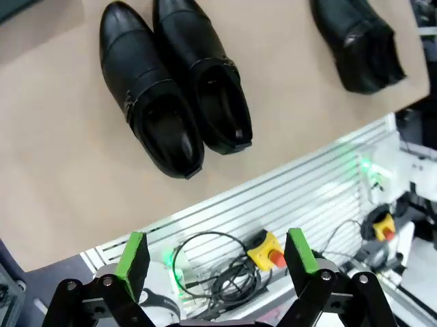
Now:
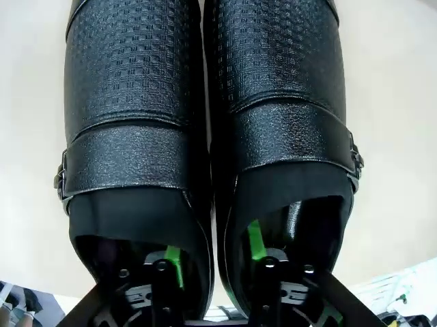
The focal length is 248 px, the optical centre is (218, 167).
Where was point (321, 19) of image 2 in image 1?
[199, 23]
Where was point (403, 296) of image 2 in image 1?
[377, 185]
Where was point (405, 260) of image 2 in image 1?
[332, 133]
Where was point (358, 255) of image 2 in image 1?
[287, 132]
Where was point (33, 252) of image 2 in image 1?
[92, 202]
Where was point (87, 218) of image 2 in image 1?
[145, 101]
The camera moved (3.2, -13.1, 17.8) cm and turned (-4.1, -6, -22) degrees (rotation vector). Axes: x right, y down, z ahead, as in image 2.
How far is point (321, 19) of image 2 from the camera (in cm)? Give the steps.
In image 1: (199, 23)
Lens distortion: too large to triangulate
Depth by eye ≈ 10.2 cm
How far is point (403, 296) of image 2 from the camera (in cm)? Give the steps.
In image 1: (377, 185)
Lens distortion: too large to triangulate
Depth by eye ≈ 46.1 cm
